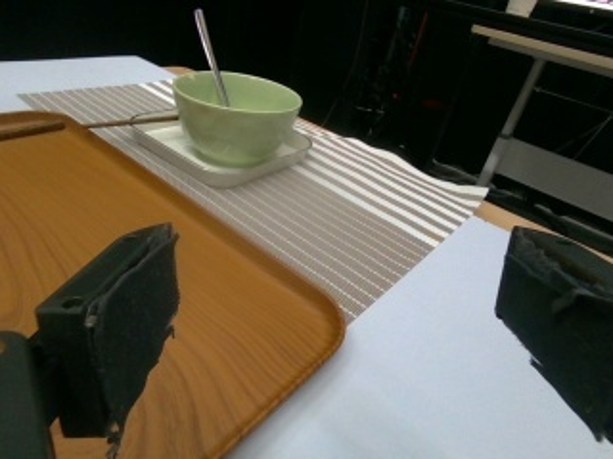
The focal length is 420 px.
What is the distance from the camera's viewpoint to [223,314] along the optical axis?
0.242 m

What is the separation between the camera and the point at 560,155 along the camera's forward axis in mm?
1572

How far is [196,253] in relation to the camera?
0.282 meters

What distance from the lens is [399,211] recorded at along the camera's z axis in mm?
400

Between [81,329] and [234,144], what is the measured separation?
0.323 meters

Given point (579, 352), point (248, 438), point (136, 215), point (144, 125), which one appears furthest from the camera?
point (144, 125)

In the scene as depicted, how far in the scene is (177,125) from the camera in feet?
1.535

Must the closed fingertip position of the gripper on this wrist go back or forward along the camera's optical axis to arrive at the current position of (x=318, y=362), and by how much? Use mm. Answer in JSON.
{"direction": "forward", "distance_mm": 105}

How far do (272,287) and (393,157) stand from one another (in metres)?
0.302

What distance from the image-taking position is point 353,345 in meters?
0.248

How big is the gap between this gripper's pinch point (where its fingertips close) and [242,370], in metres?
0.126

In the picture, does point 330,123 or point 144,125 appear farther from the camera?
point 330,123

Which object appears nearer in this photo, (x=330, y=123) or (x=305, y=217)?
(x=305, y=217)

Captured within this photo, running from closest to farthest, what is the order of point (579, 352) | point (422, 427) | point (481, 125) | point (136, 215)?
point (579, 352) → point (422, 427) → point (136, 215) → point (481, 125)

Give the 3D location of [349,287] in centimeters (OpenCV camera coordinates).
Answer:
(3.0, 4.0, 29.0)

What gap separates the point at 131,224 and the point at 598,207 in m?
1.761

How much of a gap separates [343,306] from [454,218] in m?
0.191

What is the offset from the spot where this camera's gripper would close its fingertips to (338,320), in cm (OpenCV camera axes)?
(1.3, 4.7, 13.4)

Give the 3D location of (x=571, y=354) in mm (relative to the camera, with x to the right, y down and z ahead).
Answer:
(46, 22, 73)

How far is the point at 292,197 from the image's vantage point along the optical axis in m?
0.380

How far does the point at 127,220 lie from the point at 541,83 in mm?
1719

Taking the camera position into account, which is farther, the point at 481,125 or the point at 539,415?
the point at 481,125

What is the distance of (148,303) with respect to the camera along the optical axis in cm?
7.8

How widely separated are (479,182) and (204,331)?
162.7cm

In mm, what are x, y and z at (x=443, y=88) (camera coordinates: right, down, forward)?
(597, -615, 1827)

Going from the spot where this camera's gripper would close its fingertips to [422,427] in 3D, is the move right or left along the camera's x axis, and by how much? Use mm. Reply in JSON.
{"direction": "right", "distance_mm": 52}

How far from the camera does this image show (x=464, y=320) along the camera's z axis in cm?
28.6
